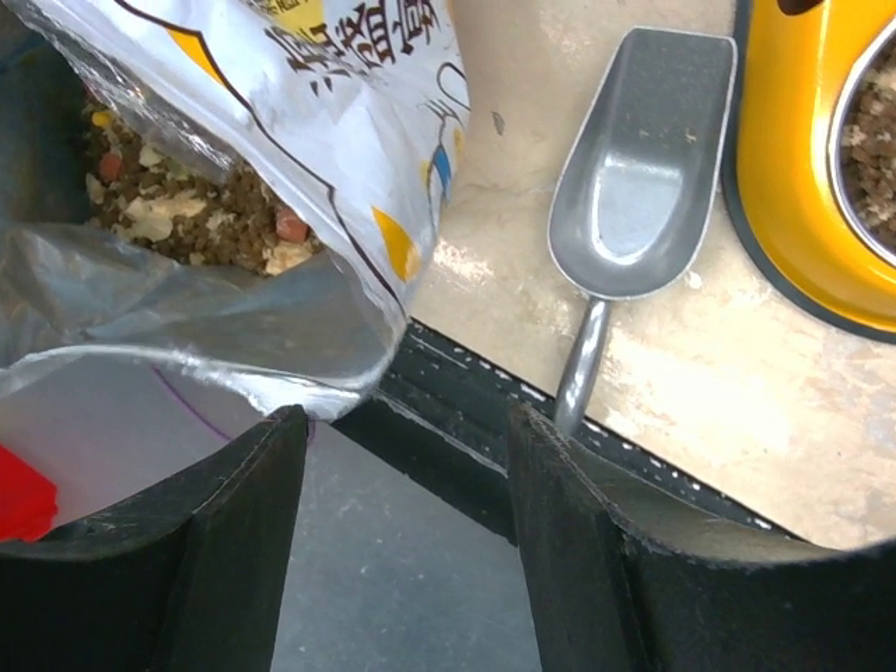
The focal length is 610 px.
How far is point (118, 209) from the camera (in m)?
0.289
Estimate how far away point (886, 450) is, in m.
0.335
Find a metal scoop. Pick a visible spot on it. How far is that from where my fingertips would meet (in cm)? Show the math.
Where the fingertips would meet: at (398, 452), depth ≈ 14.8 cm
Metal scoop: at (632, 203), depth ≈ 35.6 cm
Forward = object depth - fingertip depth = 35.6 - 14.8 = 20.8 cm
Right of the fingertips ≈ 13.4 cm
Down from the fingertips ≈ -10.9 cm
Total distance = √(forward² + right² + down²) = √(20.8² + 13.4² + (-10.9)²) = 27.0 cm
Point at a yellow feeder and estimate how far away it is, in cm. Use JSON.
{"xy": [808, 41], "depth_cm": 26.9}
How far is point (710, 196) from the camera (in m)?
0.314
